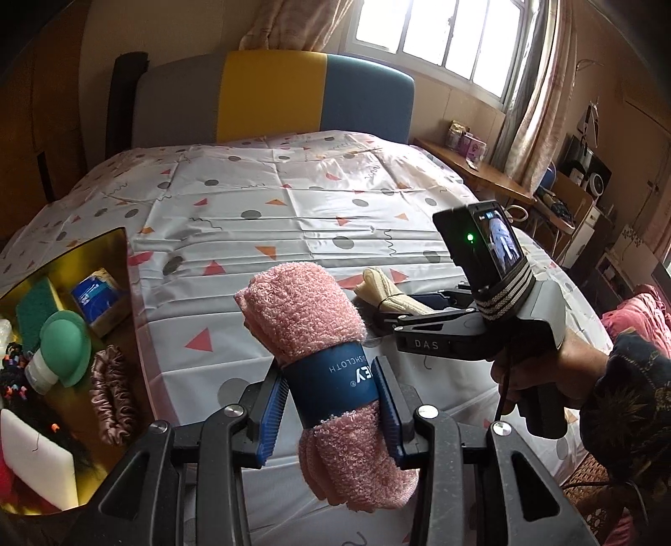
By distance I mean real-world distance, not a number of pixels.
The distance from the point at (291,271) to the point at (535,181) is 68.5 inches.
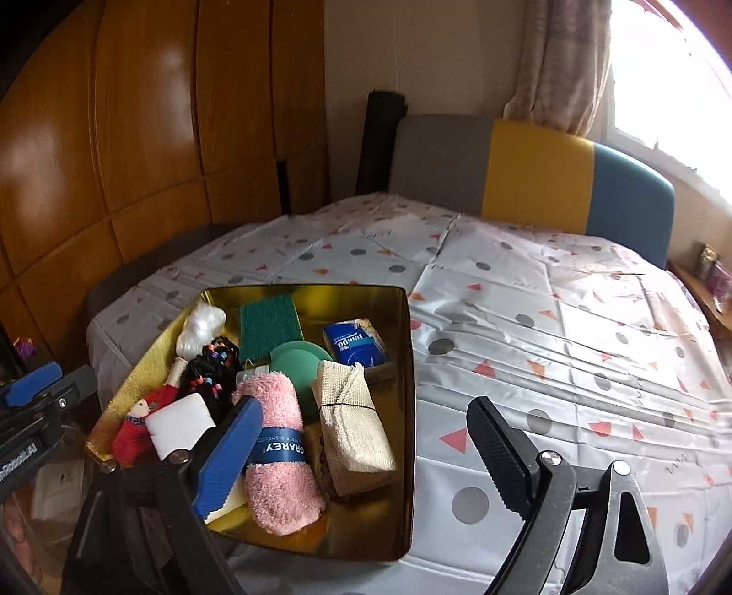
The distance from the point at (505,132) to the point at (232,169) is 40.1 inches.
